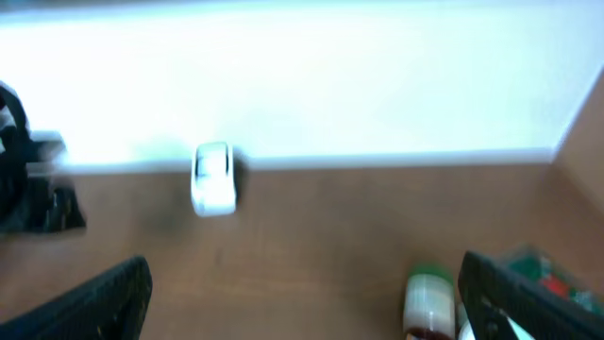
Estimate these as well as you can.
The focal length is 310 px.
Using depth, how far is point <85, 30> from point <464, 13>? 717 mm.
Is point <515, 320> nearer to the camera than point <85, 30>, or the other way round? Point <515, 320>.
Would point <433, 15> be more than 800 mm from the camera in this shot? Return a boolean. False
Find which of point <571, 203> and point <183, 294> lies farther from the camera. Point <571, 203>.
